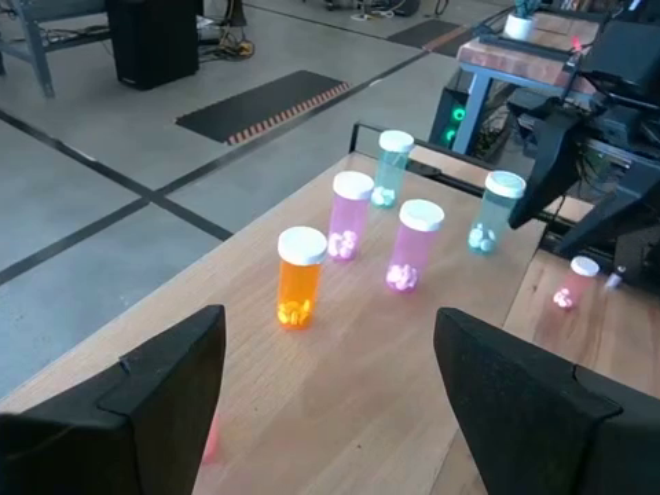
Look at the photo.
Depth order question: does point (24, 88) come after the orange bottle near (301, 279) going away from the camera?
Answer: yes
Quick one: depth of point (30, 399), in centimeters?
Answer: 21 cm
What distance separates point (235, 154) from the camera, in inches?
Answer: 94 in
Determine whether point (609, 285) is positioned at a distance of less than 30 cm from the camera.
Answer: no
